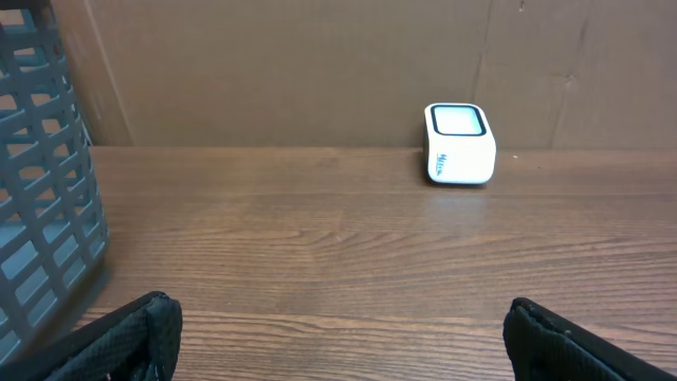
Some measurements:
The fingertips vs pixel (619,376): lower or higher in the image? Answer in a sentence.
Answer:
The fingertips are higher in the image.
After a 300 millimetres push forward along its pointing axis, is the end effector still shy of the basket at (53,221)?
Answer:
No
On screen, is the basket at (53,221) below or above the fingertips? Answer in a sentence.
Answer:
In the picture, the basket at (53,221) is above the fingertips.
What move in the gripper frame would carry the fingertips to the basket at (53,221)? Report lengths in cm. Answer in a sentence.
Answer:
In the end effector's own frame, reaching the basket at (53,221) takes a move of 21.9 centimetres to the left, 6.3 centimetres down and 15.2 centimetres forward.
